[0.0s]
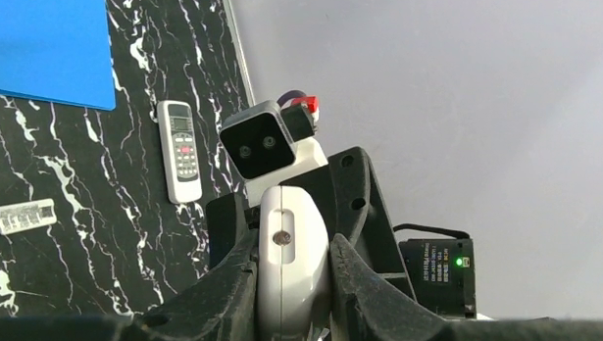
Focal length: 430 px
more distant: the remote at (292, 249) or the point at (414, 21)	The point at (414, 21).
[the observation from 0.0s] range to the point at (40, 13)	0.405 meters.
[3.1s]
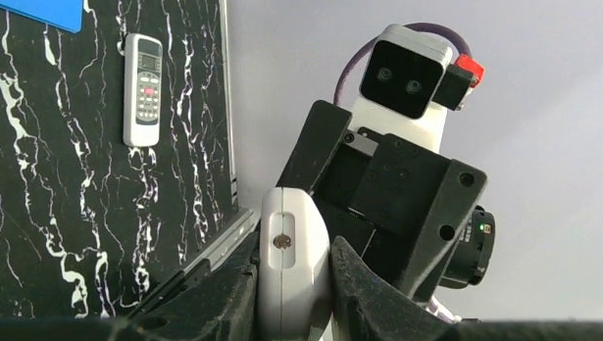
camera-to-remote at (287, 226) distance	0.119 meters.
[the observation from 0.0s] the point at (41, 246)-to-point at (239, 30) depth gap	0.426 meters.
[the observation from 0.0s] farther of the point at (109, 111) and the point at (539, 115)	The point at (539, 115).
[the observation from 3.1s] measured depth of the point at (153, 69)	0.533 meters.
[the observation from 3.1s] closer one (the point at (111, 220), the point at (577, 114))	The point at (111, 220).
